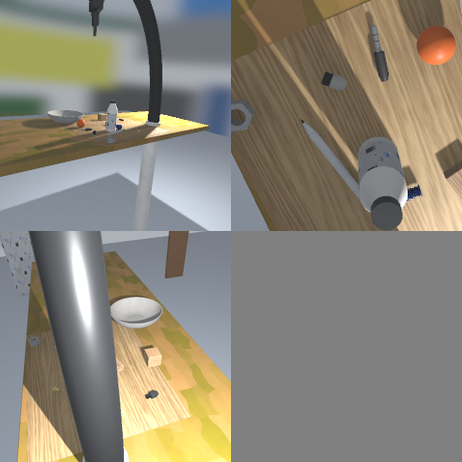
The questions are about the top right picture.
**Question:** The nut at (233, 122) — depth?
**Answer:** 59.9 cm

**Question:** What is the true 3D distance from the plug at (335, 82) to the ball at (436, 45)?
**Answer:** 12.1 cm

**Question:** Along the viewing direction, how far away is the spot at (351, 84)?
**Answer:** 59.4 cm

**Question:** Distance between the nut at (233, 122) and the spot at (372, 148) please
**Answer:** 16.5 cm

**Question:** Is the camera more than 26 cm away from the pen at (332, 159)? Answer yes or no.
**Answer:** yes

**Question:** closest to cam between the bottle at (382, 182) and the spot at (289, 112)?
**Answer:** the bottle at (382, 182)

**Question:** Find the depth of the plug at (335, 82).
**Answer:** 57.8 cm

